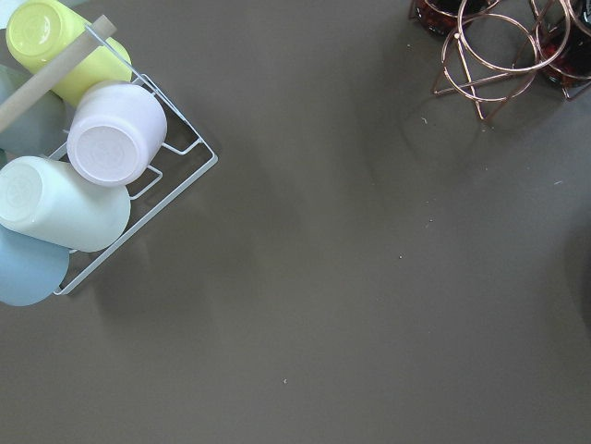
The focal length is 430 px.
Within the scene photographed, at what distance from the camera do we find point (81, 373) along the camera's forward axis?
45.5 centimetres

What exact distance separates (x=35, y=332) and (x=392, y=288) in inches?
15.21

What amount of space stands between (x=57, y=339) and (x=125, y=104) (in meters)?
0.284

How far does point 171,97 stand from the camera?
48.4cm

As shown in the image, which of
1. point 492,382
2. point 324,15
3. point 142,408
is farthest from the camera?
point 324,15

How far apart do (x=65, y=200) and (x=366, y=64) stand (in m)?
0.327

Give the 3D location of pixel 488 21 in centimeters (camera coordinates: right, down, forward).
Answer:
(20.5, -21.6, 45.7)

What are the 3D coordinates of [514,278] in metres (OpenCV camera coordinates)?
(0.216, 0.053, 0.423)

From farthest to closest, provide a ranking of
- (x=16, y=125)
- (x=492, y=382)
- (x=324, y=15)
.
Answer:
(x=324, y=15)
(x=492, y=382)
(x=16, y=125)

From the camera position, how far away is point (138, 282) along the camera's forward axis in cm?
46.2

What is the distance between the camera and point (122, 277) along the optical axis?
464 mm

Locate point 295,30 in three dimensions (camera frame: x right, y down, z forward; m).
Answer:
(0.000, -0.215, 0.478)

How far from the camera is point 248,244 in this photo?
0.454 m

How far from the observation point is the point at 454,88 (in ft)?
1.480

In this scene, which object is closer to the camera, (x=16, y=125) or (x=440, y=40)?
(x=16, y=125)

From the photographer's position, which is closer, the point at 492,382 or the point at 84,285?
the point at 492,382

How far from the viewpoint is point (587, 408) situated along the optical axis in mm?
402

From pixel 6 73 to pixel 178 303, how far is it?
25.8 centimetres

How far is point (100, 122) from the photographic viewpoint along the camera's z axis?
12.19 inches

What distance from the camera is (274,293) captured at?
0.445 m

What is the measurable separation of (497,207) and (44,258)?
1.387 ft

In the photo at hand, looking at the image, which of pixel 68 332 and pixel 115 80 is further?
pixel 68 332

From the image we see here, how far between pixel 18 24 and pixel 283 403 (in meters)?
0.402
